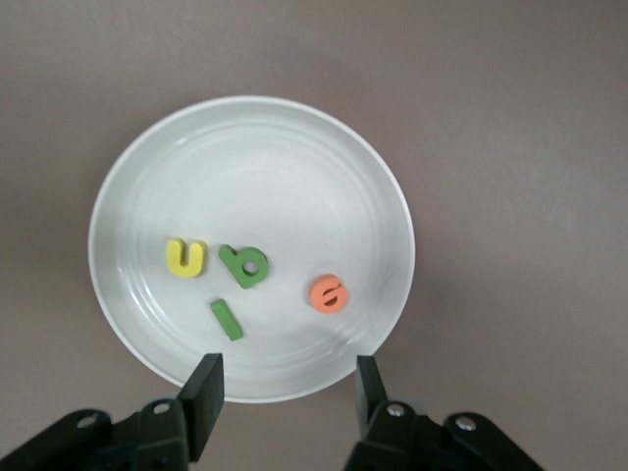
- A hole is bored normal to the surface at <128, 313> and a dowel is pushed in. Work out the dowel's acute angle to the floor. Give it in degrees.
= 52
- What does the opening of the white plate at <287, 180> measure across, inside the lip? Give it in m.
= 0.191
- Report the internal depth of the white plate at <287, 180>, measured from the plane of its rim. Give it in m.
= 0.020
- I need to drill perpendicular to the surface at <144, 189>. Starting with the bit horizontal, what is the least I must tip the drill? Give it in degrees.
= 62
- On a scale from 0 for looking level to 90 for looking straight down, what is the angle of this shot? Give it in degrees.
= 75
